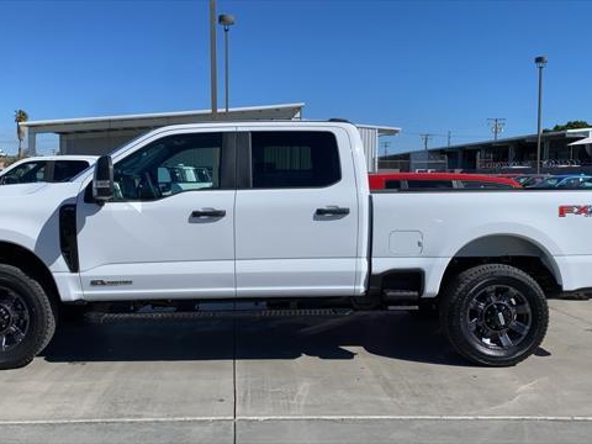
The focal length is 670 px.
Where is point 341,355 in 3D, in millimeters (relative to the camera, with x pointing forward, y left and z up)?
(6058, -406, -1213)

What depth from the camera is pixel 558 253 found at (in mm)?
5731

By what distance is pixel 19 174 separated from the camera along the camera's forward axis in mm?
13070

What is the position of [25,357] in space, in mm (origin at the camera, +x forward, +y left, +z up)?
(5498, 2266, -1130)

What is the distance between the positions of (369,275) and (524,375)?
59.7 inches

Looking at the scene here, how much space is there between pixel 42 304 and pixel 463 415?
3.39 metres

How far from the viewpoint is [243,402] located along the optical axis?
482 centimetres

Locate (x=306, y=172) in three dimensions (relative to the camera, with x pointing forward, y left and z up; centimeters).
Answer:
(560, -9, 42)

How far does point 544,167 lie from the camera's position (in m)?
55.7

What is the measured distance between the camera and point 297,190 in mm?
5493

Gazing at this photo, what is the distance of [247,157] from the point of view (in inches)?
219

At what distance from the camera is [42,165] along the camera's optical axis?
13.0m

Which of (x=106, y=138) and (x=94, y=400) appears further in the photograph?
(x=106, y=138)

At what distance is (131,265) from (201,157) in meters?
1.07

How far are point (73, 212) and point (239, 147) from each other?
1457mm

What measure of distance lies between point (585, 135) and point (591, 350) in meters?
63.5

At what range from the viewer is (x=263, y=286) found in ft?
18.0

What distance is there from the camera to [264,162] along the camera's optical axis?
18.3 ft

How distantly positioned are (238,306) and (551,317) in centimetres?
397

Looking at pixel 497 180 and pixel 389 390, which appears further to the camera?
pixel 497 180

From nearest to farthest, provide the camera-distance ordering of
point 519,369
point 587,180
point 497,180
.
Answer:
point 519,369, point 497,180, point 587,180

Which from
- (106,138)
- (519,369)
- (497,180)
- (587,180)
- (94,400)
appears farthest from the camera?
(106,138)
